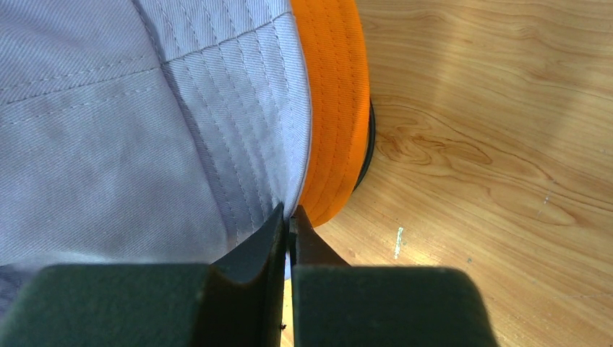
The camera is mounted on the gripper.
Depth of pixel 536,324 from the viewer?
~18.3 centimeters
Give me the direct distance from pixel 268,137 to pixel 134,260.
~6.9 centimeters
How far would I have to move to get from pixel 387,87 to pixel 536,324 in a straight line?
~18.1 centimeters
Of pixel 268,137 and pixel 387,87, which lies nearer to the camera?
pixel 268,137
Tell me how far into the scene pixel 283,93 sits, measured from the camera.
~11.8 centimeters
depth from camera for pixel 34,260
~10.1 centimeters
